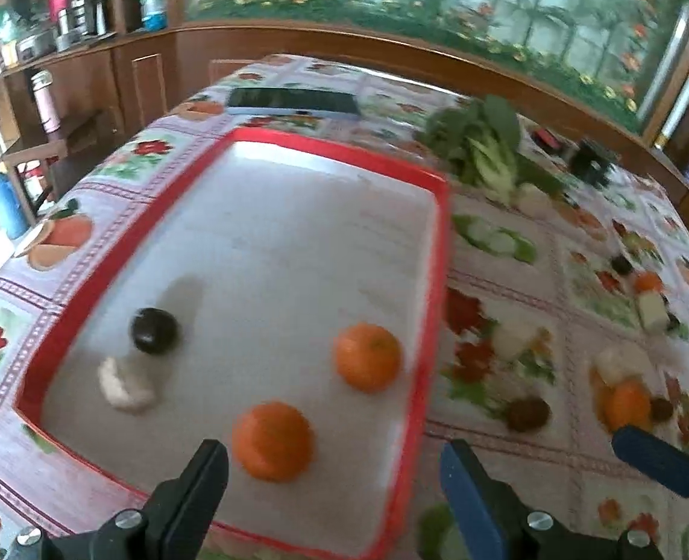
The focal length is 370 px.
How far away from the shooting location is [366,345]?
17.8 cm

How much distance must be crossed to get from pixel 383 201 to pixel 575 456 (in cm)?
24.3

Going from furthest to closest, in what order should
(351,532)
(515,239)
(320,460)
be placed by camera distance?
1. (515,239)
2. (320,460)
3. (351,532)

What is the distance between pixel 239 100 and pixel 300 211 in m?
0.230

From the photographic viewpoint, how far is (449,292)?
0.253 meters

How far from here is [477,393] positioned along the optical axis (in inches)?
7.98

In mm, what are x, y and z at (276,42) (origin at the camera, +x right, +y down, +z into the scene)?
(-212, -816, 1053)

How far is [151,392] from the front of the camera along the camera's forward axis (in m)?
0.158

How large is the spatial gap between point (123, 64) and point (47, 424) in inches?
54.30

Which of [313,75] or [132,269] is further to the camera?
[313,75]

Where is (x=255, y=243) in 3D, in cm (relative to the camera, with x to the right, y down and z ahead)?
(-6.2, -2.6, 25.3)

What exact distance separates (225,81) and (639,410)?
59.7cm

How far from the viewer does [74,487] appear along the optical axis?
0.423 ft

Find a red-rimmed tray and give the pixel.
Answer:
[433, 270]

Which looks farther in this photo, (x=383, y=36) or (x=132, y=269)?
(x=383, y=36)

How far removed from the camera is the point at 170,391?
0.173 metres

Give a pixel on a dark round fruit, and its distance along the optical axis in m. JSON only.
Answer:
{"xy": [155, 330], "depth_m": 0.179}

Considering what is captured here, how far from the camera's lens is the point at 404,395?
0.194m

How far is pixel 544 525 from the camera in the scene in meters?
0.062
